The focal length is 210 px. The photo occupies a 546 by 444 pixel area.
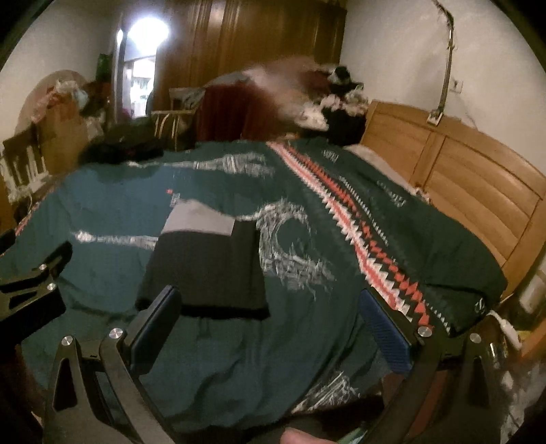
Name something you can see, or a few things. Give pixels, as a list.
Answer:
- wooden headboard (471, 191)

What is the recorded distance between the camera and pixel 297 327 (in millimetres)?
347

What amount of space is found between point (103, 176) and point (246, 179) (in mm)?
676

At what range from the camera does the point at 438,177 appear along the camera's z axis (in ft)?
2.36

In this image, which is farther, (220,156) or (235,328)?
(220,156)

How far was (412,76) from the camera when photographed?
0.80 meters

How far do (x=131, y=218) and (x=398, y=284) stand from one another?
749 mm

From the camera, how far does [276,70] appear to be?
4.703 feet

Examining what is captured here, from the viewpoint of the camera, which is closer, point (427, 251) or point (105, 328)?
point (105, 328)

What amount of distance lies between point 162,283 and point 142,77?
2.64 metres

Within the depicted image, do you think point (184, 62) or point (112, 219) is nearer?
point (112, 219)

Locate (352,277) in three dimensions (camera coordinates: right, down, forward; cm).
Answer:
(18.6, 11.4, 44.8)

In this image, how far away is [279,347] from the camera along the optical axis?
12.30 inches

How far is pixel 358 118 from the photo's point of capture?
1.25 metres

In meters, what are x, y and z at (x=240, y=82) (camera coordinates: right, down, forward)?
(-0.236, -1.113, 1.314)

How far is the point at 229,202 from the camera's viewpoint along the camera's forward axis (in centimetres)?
67.0

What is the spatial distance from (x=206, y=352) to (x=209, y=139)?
4.815 ft

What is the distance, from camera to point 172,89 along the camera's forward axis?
4.911 feet
